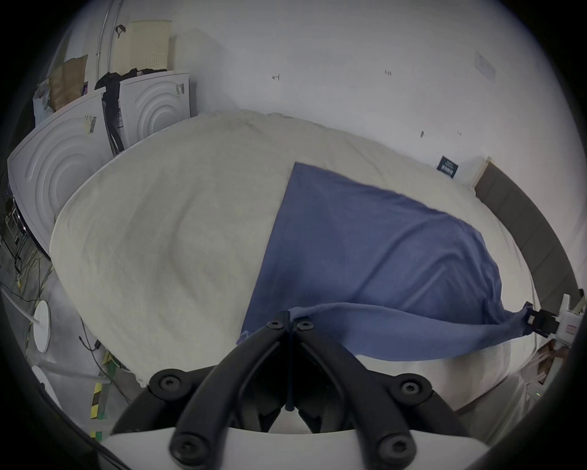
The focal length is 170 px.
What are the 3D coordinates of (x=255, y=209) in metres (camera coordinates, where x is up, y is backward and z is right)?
(0.045, -0.288, -0.064)

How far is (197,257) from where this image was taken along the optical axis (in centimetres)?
21.2

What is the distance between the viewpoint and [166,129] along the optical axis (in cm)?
56.7

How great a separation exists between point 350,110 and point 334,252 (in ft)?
3.313

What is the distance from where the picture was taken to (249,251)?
233 mm

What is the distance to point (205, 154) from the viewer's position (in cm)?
40.3

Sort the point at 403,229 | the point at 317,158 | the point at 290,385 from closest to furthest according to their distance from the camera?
the point at 290,385 < the point at 403,229 < the point at 317,158

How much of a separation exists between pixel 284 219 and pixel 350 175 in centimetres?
26.3

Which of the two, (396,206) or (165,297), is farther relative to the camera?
(396,206)

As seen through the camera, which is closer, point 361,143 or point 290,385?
point 290,385

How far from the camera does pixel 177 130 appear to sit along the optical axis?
54.6 centimetres

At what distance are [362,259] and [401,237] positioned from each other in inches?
4.43

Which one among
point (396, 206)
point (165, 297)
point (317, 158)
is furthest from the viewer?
point (317, 158)

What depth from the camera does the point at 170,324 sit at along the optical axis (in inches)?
5.89

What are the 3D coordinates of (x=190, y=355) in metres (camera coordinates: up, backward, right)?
(-0.127, -0.135, -0.110)

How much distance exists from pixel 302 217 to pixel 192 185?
234 mm

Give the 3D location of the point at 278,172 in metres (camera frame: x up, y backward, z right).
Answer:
(0.144, -0.377, -0.034)

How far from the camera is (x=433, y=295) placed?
0.215 meters

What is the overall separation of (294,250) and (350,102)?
103.4cm

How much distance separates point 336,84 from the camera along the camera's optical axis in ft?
2.423

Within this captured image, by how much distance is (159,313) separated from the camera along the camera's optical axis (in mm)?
153

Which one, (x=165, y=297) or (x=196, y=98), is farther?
(x=196, y=98)

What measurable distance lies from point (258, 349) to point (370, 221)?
30.0 centimetres
